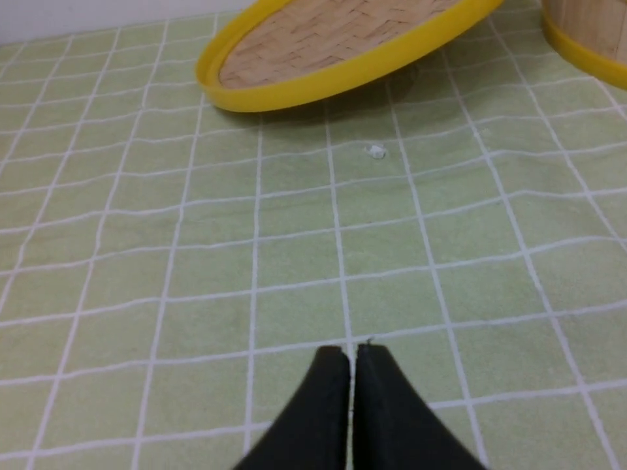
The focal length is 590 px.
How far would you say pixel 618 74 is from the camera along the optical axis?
0.401 meters

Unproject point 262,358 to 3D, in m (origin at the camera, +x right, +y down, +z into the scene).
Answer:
(-0.024, 0.058, 0.278)

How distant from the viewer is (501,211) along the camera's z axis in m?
0.330

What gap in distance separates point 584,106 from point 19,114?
420mm

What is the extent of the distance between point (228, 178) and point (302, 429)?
1.021 feet

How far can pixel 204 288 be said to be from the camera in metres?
0.315

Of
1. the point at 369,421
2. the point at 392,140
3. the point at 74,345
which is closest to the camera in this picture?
the point at 369,421

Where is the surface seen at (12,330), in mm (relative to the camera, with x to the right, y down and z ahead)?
(-154, 49, 310)

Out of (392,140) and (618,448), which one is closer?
(618,448)

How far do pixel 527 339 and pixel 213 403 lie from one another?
145mm

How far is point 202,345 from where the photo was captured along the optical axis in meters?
0.287

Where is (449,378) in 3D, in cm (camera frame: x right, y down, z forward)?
(6.0, 6.3, 25.8)

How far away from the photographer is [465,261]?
306 millimetres

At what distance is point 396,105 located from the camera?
1.392ft

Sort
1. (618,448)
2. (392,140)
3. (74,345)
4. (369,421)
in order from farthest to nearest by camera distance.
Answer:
(392,140) → (74,345) → (618,448) → (369,421)

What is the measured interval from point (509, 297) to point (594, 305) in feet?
0.128

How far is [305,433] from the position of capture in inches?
3.23

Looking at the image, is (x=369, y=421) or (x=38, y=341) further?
(x=38, y=341)

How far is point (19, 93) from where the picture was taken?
0.499 meters

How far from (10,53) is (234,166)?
0.306 metres

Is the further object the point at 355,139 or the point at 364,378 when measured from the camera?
the point at 355,139

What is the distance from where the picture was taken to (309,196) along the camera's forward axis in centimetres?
36.1

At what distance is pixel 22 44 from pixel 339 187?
15.14 inches
